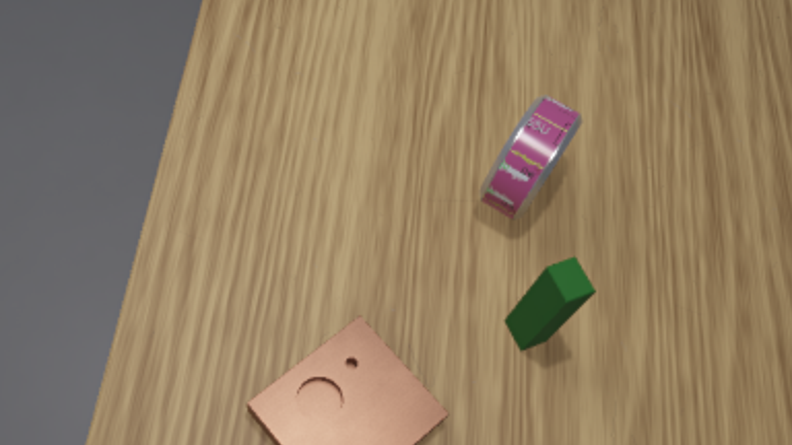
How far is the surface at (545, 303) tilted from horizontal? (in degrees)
~90 degrees.
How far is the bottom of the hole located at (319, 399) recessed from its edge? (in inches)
~0.3 inches.
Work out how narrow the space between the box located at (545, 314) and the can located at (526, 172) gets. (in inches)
~2.3 inches.
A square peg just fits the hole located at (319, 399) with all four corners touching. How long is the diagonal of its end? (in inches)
~1.2 inches.
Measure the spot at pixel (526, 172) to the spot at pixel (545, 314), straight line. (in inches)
~3.8 inches.
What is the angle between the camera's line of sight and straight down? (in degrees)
~30 degrees.
